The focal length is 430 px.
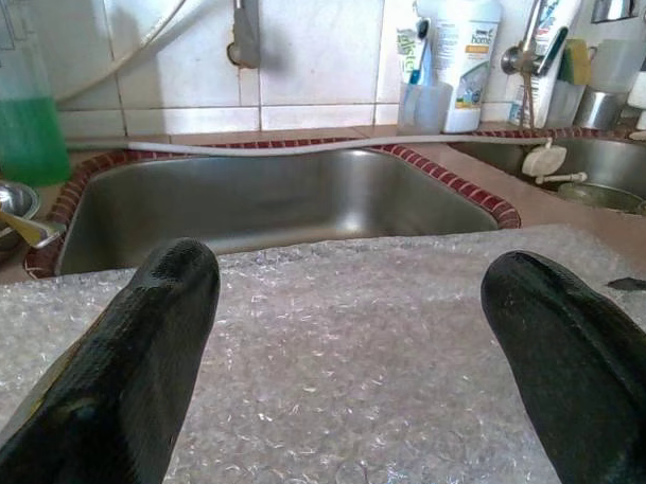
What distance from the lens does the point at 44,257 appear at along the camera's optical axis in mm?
303

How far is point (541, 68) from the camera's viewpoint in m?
0.694

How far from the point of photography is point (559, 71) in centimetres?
71.5

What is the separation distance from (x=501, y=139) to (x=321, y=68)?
30.3cm

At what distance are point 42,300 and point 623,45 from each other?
92.8 centimetres

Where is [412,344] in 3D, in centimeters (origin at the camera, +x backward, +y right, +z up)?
(-20.8, 4.4, -5.0)

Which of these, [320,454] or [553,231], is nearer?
[320,454]

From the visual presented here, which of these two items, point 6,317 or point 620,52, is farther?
point 620,52

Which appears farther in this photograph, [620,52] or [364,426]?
[620,52]

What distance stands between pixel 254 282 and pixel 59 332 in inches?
3.94

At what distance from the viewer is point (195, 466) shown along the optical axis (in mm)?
152

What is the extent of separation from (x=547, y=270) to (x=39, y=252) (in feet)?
1.087

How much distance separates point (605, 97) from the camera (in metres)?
0.767

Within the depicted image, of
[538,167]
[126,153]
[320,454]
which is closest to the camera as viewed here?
[320,454]

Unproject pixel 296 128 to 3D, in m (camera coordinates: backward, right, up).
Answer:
(-0.675, -0.042, 0.179)

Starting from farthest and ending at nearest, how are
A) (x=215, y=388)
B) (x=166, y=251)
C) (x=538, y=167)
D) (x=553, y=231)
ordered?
1. (x=538, y=167)
2. (x=553, y=231)
3. (x=215, y=388)
4. (x=166, y=251)

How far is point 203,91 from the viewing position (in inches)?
23.87

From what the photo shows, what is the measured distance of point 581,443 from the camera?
0.069 m

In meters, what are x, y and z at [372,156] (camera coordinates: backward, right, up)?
(-0.618, 0.072, 0.124)

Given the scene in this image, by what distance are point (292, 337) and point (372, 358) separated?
41 mm

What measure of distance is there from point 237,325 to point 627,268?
26.7cm

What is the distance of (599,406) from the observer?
65mm

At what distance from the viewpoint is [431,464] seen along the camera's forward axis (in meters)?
0.161
